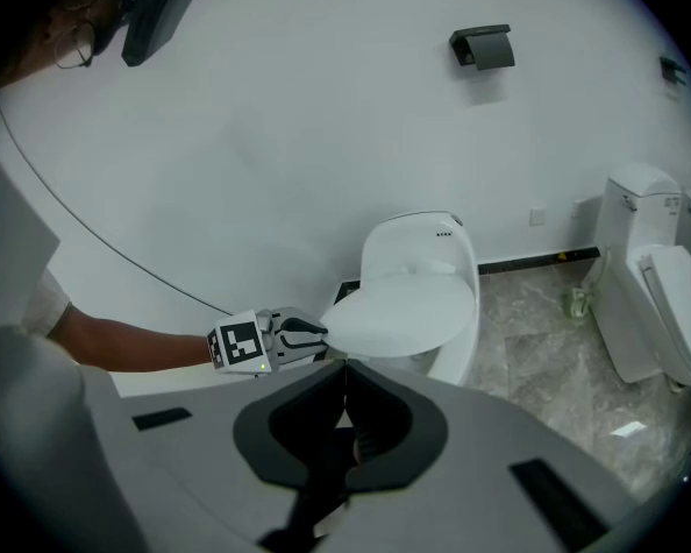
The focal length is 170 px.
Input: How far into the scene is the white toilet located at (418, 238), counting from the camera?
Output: It's about 54.7 cm away.
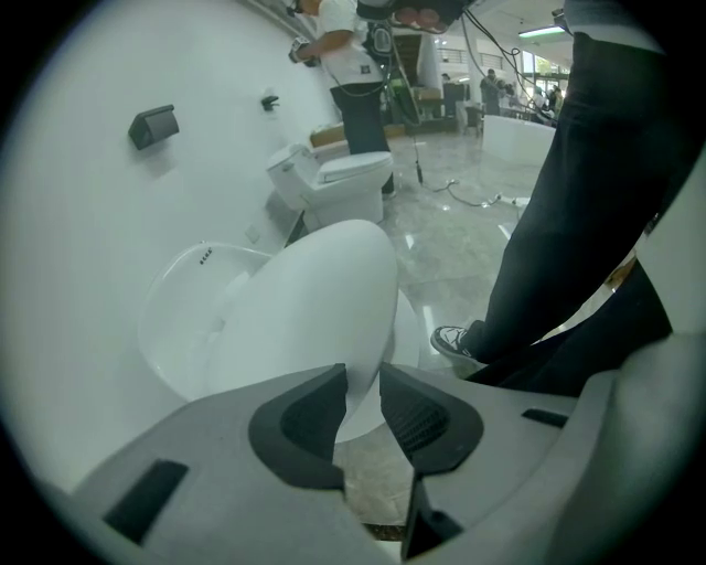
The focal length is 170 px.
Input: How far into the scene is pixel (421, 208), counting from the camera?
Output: It's about 118.2 cm away.
